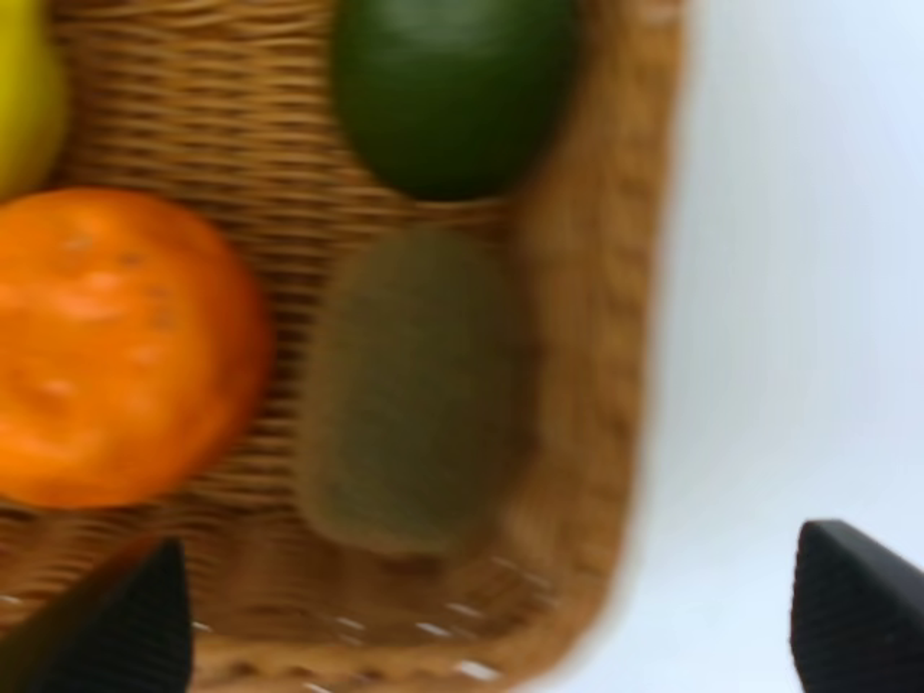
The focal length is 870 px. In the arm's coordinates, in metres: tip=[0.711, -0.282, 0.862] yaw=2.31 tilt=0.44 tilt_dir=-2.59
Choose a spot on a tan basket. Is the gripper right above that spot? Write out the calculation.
Tan basket: at (204, 100)
Spot straight below the gripper: (435, 475)
Error right in the picture ~ -0.065 m
Error up in the picture ~ 0.107 m
Picture right, in the arm's axes = (cos(yaw), sin(yaw)) = (cos(2.31), sin(2.31)) = (-0.674, 0.739)
Picture up, in the arm's axes = (-sin(yaw), cos(yaw)) = (-0.739, -0.674)
Move = error right * picture right + error up * picture up = -0.065 * (-0.674, 0.739) + 0.107 * (-0.739, -0.674) = (-0.035, -0.120) m
Goal = tip + move = (0.711, -0.282) + (-0.035, -0.120) = (0.676, -0.402) m
Length of the move = sqrt((-0.035)**2 + (-0.120)**2) = 0.125 m
Lined up (within 0.02 m)? 0.125 >= 0.02, so no
